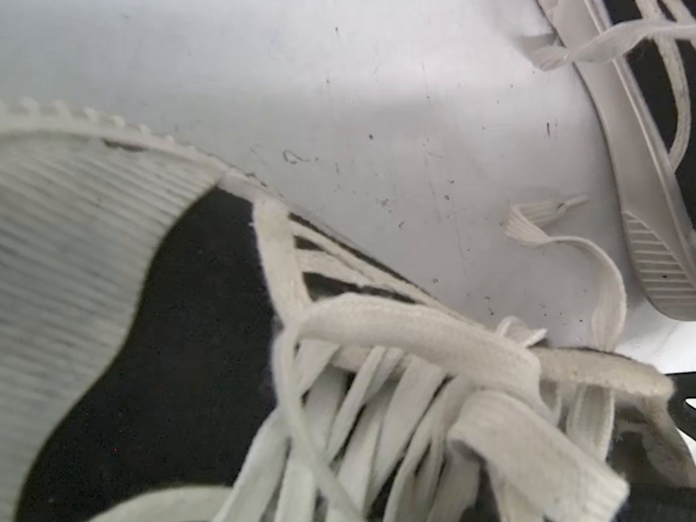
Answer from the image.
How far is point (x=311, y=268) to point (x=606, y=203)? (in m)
0.161 m
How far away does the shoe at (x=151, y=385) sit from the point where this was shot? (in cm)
10.9 cm
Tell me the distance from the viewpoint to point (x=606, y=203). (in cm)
20.6 cm
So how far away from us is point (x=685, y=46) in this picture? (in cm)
14.1 cm
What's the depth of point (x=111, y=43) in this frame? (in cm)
14.1 cm
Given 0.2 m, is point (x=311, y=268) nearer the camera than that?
Yes
